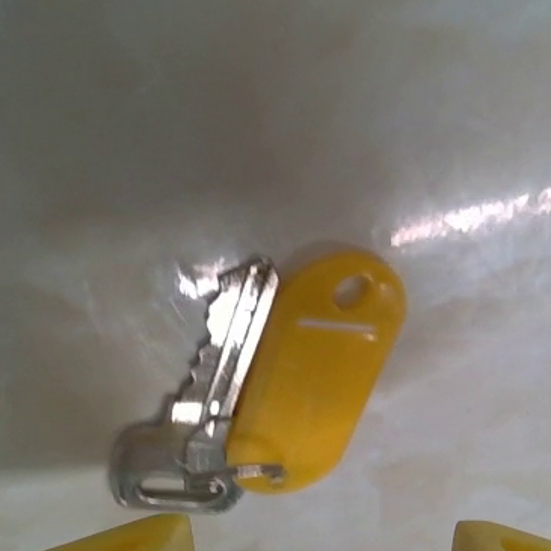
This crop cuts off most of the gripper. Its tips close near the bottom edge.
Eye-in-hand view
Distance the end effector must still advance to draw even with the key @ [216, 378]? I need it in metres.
0.013 metres
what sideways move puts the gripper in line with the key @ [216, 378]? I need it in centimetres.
Left by 1.7 centimetres
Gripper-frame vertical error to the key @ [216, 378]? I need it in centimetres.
Up by 2.3 centimetres
